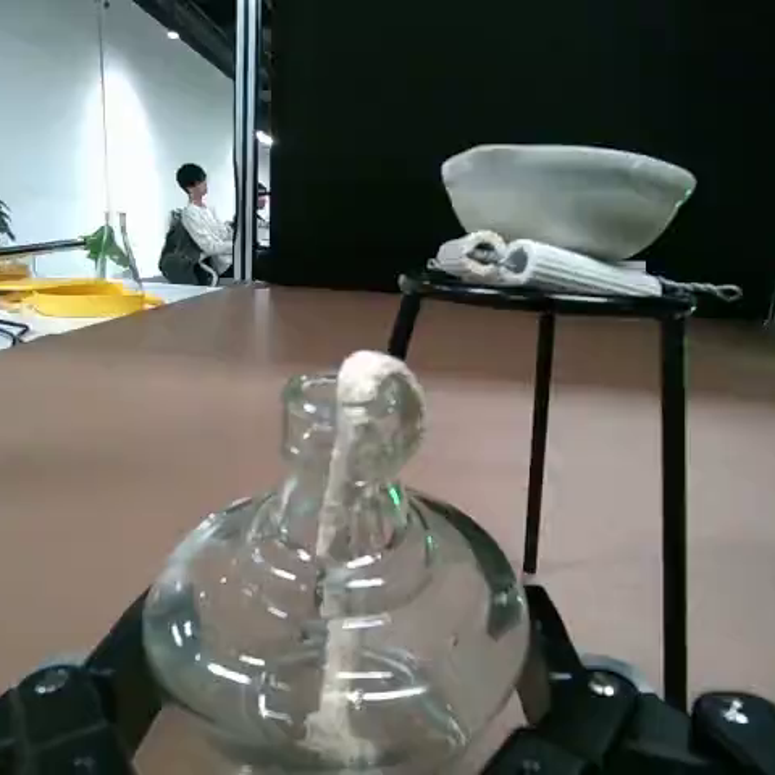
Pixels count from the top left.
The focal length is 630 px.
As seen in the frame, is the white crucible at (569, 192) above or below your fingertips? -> above
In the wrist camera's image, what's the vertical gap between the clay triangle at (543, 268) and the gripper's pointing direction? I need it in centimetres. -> 8.1 cm up
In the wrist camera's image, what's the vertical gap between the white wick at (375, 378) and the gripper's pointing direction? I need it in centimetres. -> 5.9 cm up
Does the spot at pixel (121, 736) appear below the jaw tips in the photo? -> yes
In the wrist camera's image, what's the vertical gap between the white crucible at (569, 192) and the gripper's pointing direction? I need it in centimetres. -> 9.8 cm up
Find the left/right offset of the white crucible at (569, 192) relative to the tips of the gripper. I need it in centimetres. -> 5.1 cm to the right
